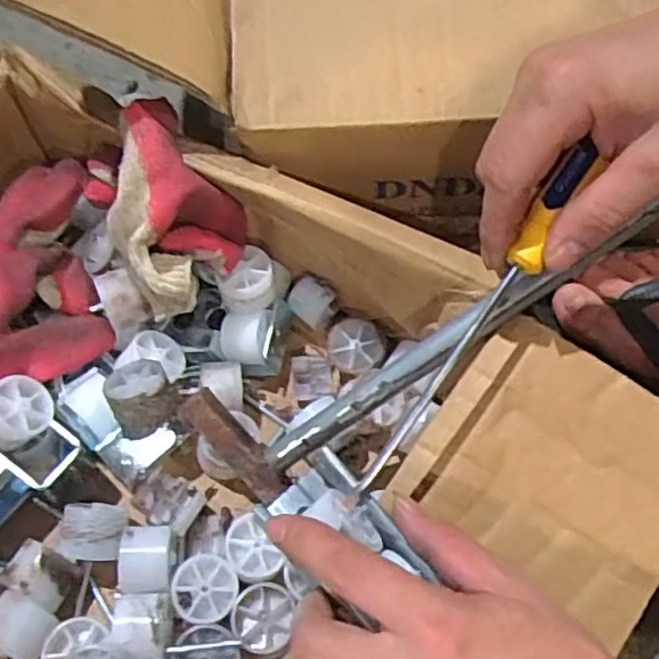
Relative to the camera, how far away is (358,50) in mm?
394

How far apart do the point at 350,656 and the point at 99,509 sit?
0.192 m

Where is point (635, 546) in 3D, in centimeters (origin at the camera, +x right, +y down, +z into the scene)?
(14.9, 10.5, 34.2)

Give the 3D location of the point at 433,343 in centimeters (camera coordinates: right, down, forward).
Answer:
(5.4, 0.7, 36.4)

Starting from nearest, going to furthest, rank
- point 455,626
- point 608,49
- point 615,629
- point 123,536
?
point 455,626 < point 608,49 < point 615,629 < point 123,536

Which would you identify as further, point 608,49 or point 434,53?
point 434,53

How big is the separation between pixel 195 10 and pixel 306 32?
73 millimetres

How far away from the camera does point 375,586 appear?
260 millimetres

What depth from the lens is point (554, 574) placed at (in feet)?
1.128

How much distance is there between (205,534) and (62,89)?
0.886 ft

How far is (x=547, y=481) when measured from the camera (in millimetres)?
347

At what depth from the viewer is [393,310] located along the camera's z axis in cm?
40.4

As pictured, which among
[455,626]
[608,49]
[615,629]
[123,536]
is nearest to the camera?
[455,626]

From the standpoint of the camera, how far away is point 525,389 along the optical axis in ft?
1.141

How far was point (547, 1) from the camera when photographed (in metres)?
0.399

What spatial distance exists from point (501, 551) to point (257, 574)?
130 mm

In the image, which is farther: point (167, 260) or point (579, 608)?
point (167, 260)

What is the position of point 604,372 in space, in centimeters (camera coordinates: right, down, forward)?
(13.5, 2.1, 34.5)

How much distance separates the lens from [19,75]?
425 mm

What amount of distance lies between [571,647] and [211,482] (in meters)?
0.233

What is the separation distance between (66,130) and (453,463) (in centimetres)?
32.1

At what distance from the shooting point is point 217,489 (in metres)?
0.421

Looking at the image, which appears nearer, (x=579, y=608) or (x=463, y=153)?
(x=579, y=608)
